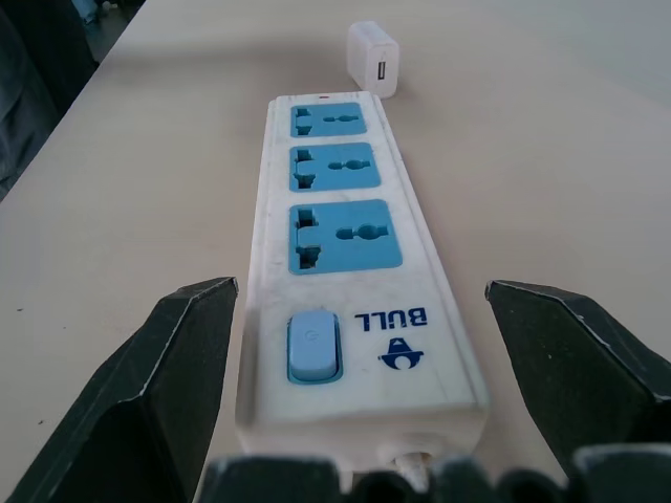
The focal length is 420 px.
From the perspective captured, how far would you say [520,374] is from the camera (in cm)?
9.2

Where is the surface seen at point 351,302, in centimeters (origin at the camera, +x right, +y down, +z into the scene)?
(0.6, 1.4, 11.1)

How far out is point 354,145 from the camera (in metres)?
0.18

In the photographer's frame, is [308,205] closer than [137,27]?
Yes

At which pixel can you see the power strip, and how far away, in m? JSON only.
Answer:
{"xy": [350, 314], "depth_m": 0.107}

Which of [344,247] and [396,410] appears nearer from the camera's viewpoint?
[396,410]

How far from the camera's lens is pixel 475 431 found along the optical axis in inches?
3.66

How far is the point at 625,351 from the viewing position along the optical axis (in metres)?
0.06

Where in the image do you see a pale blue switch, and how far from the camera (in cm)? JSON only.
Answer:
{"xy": [312, 345], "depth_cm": 9.8}

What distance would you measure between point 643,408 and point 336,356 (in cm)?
5.7

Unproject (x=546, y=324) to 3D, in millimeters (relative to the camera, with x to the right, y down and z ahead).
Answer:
(42, 14, 79)

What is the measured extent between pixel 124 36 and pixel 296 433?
1.585ft

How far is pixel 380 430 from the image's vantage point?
91mm

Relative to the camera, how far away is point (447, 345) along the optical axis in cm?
10.0

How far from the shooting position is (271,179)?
16.0 centimetres

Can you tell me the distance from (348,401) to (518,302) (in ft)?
0.14

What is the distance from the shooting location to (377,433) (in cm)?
9.2

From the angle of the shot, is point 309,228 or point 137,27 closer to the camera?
point 309,228

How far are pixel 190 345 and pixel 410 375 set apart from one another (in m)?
0.05

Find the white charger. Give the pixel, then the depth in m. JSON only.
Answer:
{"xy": [372, 58], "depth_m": 0.266}
